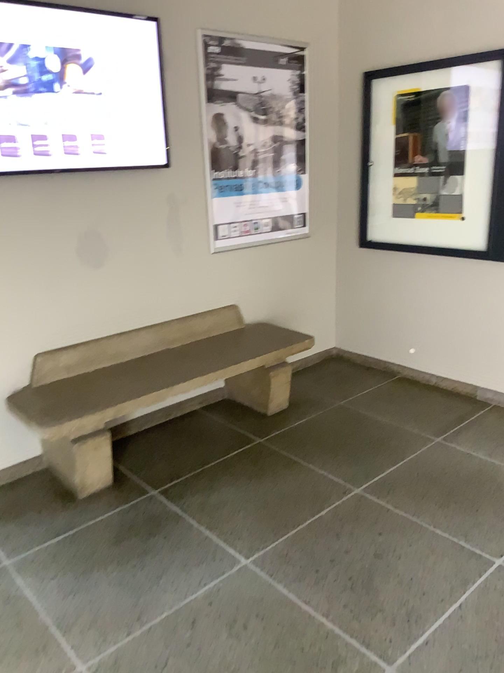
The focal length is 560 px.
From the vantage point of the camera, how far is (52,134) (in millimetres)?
2637

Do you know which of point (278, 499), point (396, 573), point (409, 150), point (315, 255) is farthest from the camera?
point (315, 255)

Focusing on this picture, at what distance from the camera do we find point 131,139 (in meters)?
2.89

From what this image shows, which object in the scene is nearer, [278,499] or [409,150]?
[278,499]

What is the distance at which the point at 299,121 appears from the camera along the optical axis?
3.70m

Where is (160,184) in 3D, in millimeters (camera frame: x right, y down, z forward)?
(-507, -810, 3129)

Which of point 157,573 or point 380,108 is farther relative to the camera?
point 380,108

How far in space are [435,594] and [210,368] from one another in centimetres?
152

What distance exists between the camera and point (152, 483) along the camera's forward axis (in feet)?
8.91

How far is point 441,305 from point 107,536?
2461 mm

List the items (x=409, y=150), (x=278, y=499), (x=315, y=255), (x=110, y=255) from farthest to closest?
1. (x=315, y=255)
2. (x=409, y=150)
3. (x=110, y=255)
4. (x=278, y=499)

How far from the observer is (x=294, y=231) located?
3.86 m

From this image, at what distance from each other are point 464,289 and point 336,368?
3.54ft

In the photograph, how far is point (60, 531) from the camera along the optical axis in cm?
240

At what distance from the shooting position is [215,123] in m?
3.29

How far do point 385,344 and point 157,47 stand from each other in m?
2.42

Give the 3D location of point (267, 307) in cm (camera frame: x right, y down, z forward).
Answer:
(12, -15, 389)

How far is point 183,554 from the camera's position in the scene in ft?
7.32

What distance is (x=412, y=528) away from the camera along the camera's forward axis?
91.5 inches

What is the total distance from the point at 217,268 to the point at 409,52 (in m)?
1.73

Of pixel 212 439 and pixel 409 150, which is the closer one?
pixel 212 439

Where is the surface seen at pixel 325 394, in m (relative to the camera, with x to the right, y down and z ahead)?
(0.49, 0.43, 3.67)

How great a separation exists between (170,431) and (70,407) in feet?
2.53
